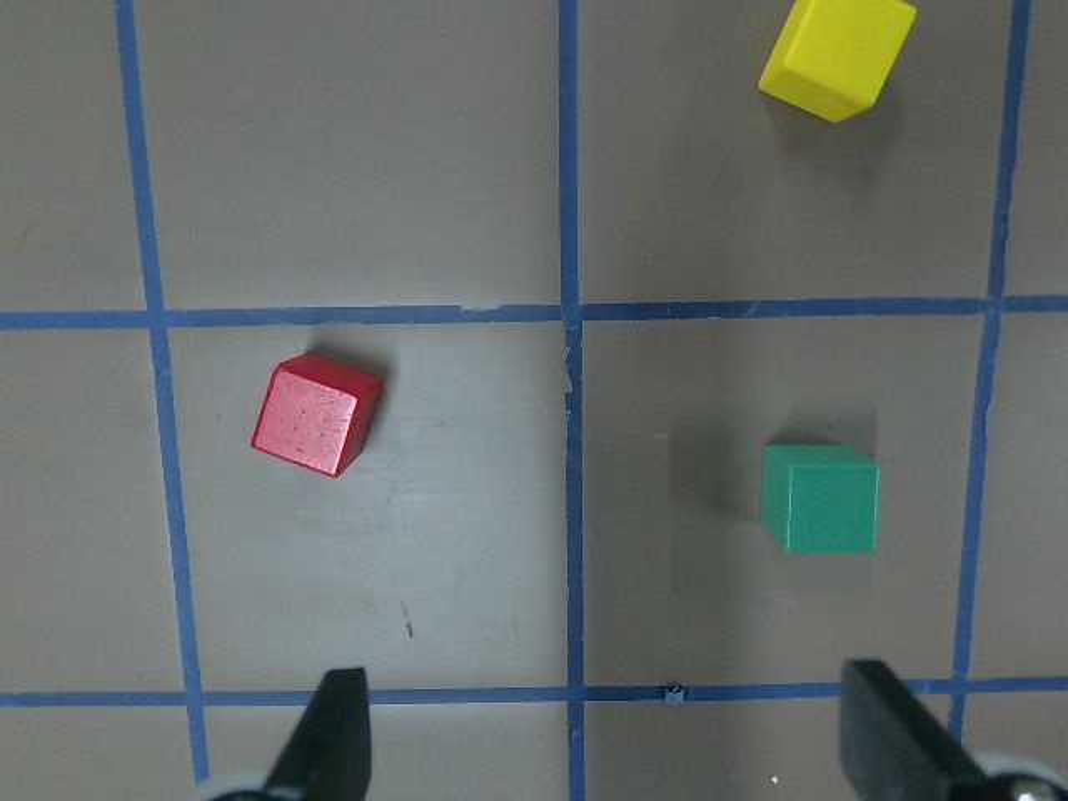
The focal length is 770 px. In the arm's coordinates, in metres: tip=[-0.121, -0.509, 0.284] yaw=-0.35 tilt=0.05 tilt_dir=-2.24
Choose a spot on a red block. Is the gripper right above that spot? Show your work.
Red block: at (321, 404)
Spot straight below the gripper: (567, 426)
Error right in the picture ≈ -0.128 m
Error up in the picture ≈ 0.021 m
Picture right, in the arm's axes = (cos(yaw), sin(yaw)) = (cos(-0.35), sin(-0.35)) = (0.939, -0.343)
Picture up, in the arm's axes = (-sin(yaw), cos(yaw)) = (0.343, 0.939)
Move = error right · picture right + error up · picture up = -0.128 · (0.939, -0.343) + 0.021 · (0.343, 0.939) = (-0.113, 0.064) m
Goal = tip + move = (-0.121, -0.509) + (-0.113, 0.064) = (-0.234, -0.445) m
Distance to move = √((-0.113)² + 0.064²) = 0.130 m
Lined up (within 0.02 m)? 0.130 ≥ 0.02, so no
